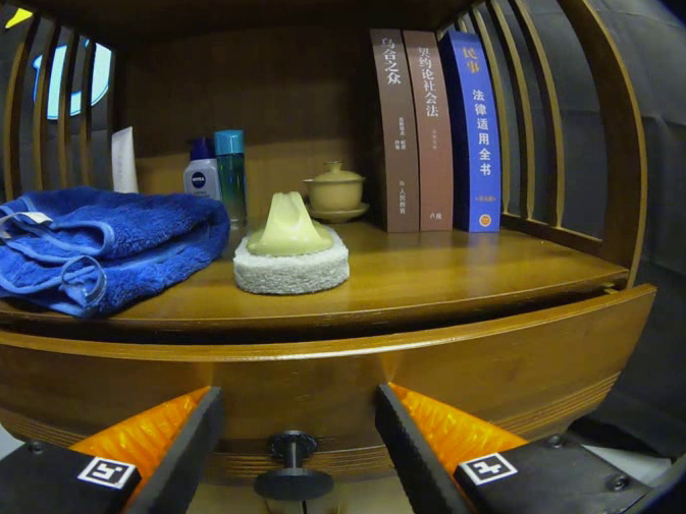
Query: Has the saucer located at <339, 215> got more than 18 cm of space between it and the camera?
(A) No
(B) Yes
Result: B
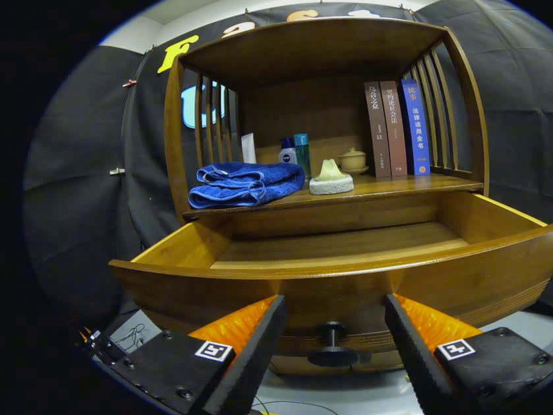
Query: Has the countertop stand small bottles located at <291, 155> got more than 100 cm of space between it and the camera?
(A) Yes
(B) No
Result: B
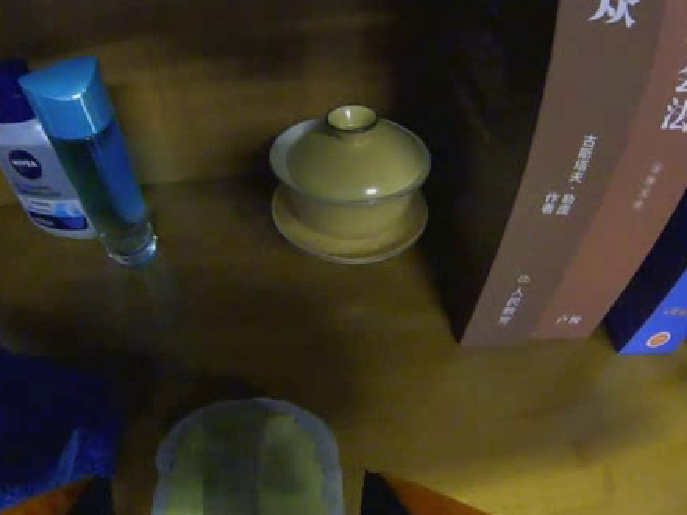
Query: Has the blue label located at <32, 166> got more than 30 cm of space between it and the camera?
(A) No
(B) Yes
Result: A
